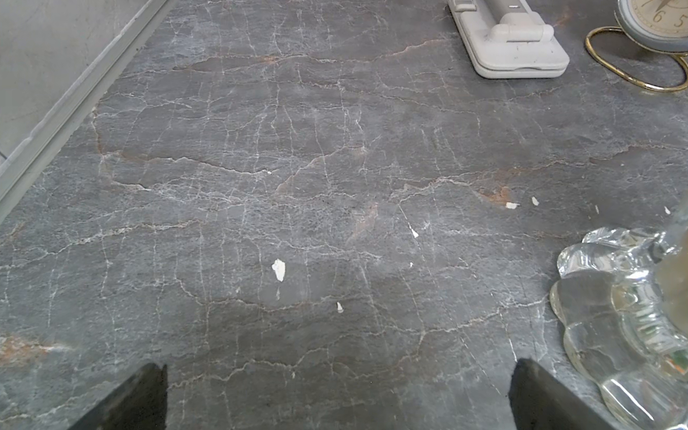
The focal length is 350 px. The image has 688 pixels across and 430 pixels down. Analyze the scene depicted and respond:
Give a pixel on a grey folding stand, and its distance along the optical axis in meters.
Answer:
[507,33], 0.241 meters

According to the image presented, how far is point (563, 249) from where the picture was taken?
0.594ft

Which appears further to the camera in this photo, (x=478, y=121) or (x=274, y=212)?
(x=478, y=121)

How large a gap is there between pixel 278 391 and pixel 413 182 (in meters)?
0.120

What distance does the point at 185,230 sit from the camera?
180 millimetres

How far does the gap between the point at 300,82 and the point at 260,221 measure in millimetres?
108

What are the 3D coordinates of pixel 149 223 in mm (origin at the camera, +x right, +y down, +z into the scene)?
(-102, 3, 182)

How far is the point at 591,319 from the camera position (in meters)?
0.159

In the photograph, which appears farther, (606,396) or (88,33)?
(88,33)

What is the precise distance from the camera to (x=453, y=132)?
22.1 centimetres

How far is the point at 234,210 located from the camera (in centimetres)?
18.7

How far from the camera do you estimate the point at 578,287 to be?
0.545 ft

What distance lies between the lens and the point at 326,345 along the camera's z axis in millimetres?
155

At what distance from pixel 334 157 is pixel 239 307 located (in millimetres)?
94

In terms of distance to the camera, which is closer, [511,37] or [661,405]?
[661,405]

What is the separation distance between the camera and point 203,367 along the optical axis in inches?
5.85

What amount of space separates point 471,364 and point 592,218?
0.348 feet

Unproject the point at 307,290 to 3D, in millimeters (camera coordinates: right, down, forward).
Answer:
(-17, 32, 167)
